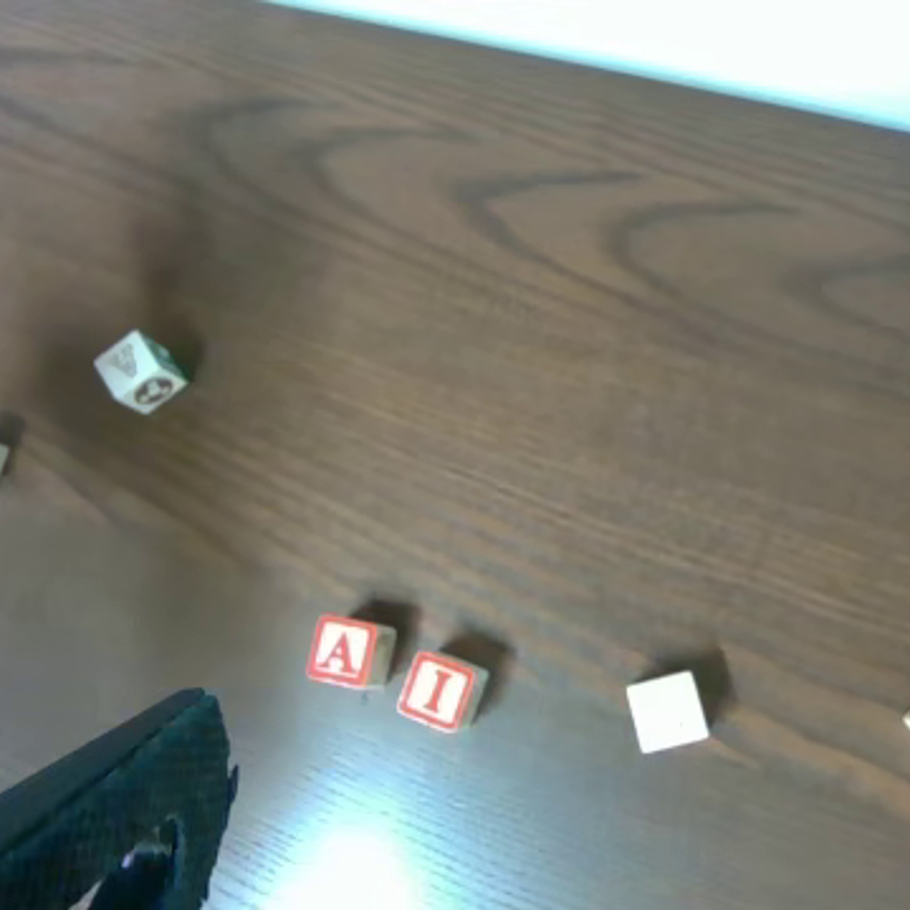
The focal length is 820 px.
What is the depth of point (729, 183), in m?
0.46
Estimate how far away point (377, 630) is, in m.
0.40
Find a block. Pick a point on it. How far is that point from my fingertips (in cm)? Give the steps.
Where the fingertips would meet: pixel (569, 752), depth: about 9.5 cm
Block: pixel (142, 377), depth: about 44.9 cm
Ahead = object depth - fingertip depth = 44.9 - 9.5 = 35.4 cm
Right of the fingertips: about -23.6 cm
Down from the fingertips: about -7.5 cm
Total distance = sqrt(ahead^2 + right^2 + down^2) = sqrt(35.4^2 + (-23.6)^2 + (-7.5)^2) = 43.2 cm
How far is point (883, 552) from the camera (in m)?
0.40
